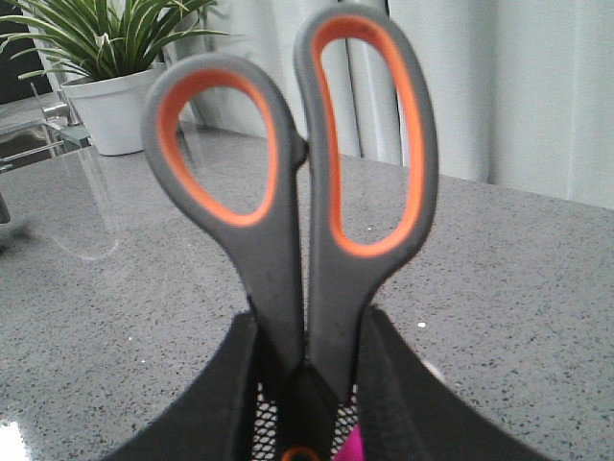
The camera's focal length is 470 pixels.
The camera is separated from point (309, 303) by 4.2 inches.
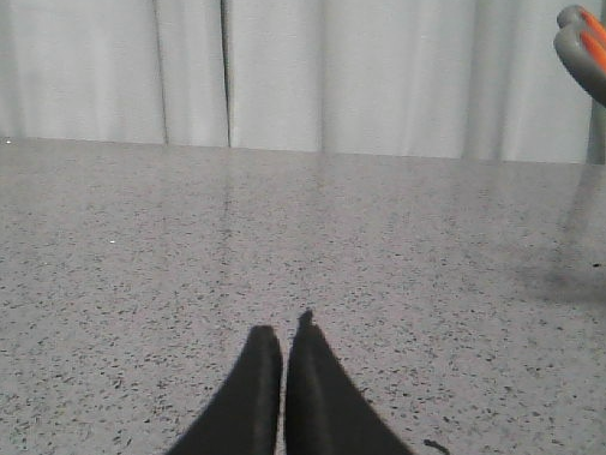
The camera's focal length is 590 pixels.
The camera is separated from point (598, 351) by 12.3 inches.
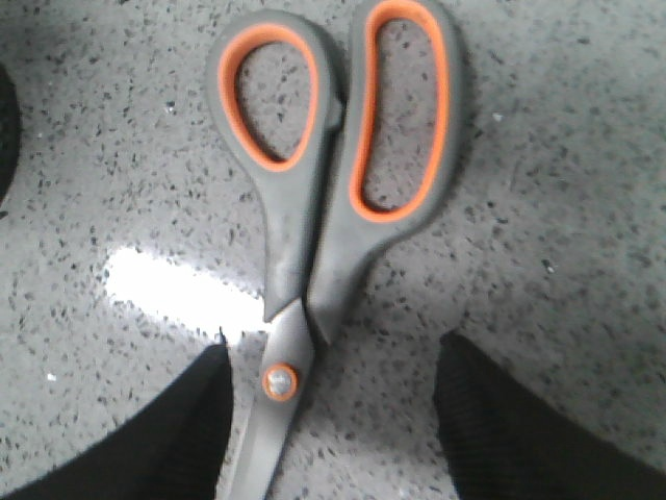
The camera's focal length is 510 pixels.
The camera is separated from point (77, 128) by 6.7 inches.
